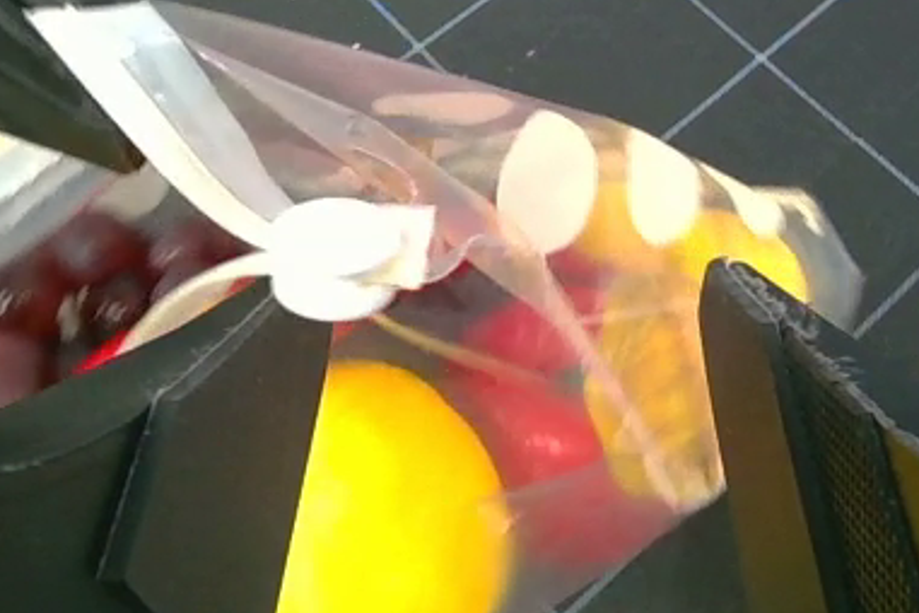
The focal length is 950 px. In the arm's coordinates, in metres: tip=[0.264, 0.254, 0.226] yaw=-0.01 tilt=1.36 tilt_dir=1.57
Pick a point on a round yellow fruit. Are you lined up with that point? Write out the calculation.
Round yellow fruit: at (394, 587)
Going straight down, the gripper lands at: (532, 503)
Offset right in the picture ≈ -0.027 m
Offset up in the picture ≈ -0.038 m
Picture right, in the arm's axes = (cos(yaw), sin(yaw)) = (cos(-0.01), sin(-0.01)) = (1.000, -0.010)
Picture up, in the arm's axes = (-sin(yaw), cos(yaw)) = (0.010, 1.000)
Move = offset right × picture right + offset up × picture up = -0.027 × (1.000, -0.010) + (-0.038) × (0.010, 1.000) = (-0.027, -0.038) m
Goal = tip + move = (0.264, 0.254) + (-0.027, -0.038) = (0.237, 0.216) m
Length of the move = √((-0.027)² + (-0.038)²) = 0.047 m
Lined up (within 0.02 m)? 0.047 ≥ 0.02, so no
